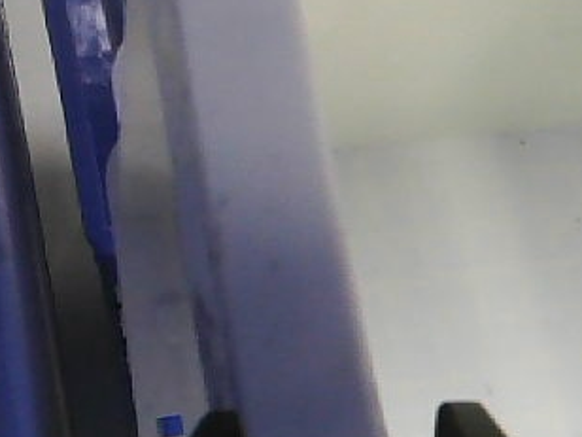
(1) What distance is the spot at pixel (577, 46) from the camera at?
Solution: Its depth is about 30.4 centimetres.
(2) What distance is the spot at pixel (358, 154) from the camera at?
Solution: Its depth is about 34.5 centimetres.
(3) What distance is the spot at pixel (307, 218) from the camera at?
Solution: Its depth is about 10.2 centimetres.
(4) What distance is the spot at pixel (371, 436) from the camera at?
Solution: Its depth is about 9.6 centimetres.
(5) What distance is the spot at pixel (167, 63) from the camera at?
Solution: Its depth is about 11.0 centimetres.
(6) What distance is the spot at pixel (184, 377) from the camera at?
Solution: Its depth is about 22.5 centimetres.
